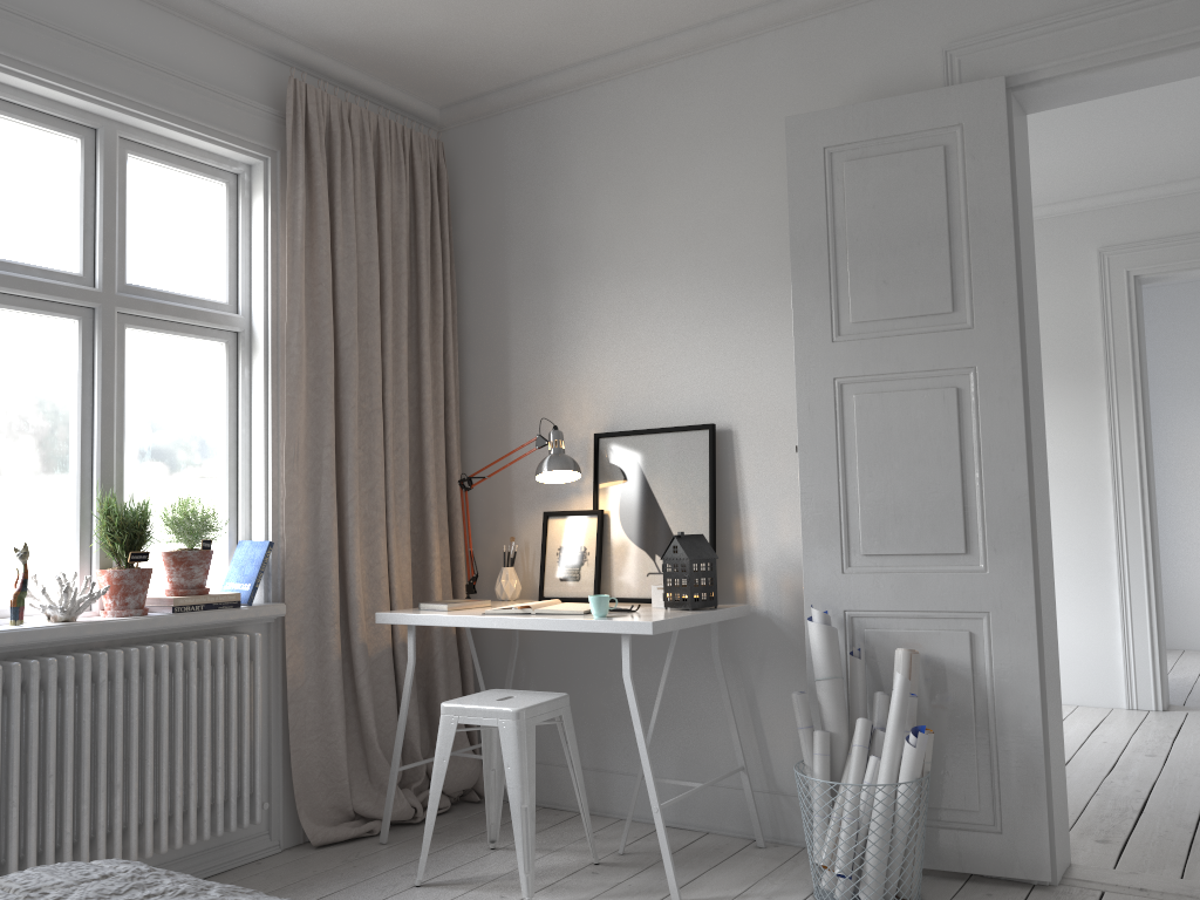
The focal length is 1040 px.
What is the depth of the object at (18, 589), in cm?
282.1
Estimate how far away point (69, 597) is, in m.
2.848
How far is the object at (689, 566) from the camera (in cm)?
334.4
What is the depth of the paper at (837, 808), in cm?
294.4
